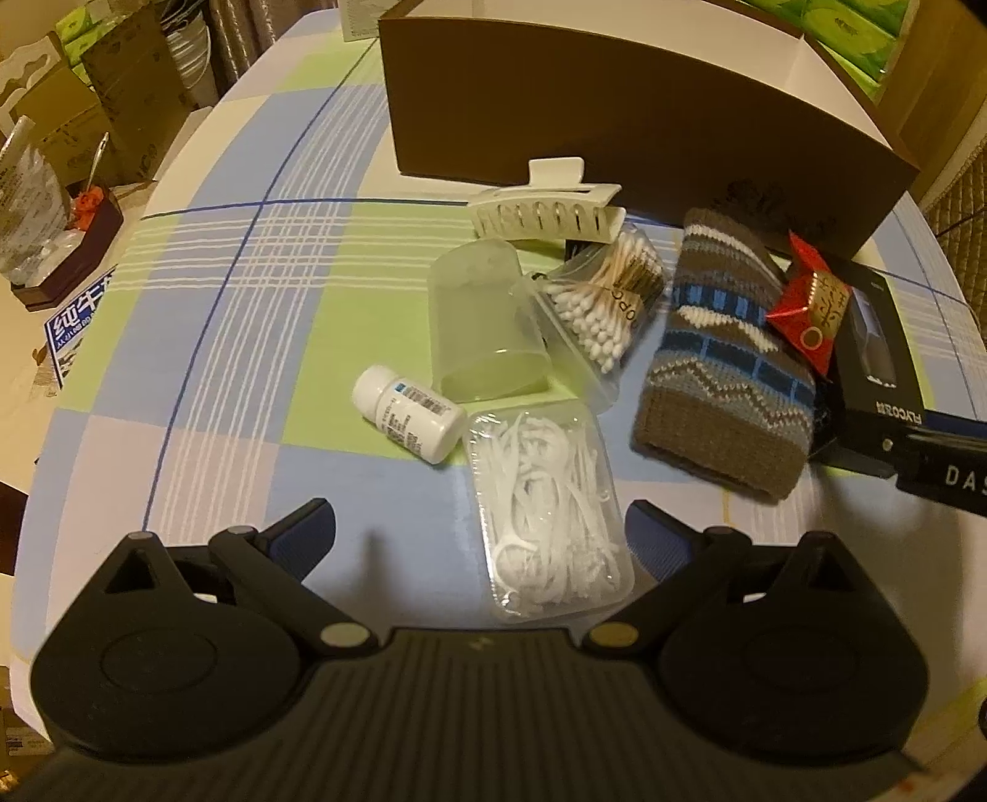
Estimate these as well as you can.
Input: If I poke the right side of the cream hair clip, as seen in the image, does it move closer to the knitted sock located at (728, 351)?
Output: No
Input: Horizontally speaking, is the knitted sock located at (728, 351) between the white pill bottle located at (409, 411) and the left edge of the image?
Output: No
Input: If this image were a map with north pointing up, which of the white pill bottle located at (409, 411) or the cream hair clip would lie further north?
Output: The cream hair clip
Input: After turning the picture upside down, would the white pill bottle located at (409, 411) end up nearer the bottom edge than the cream hair clip?
Output: No
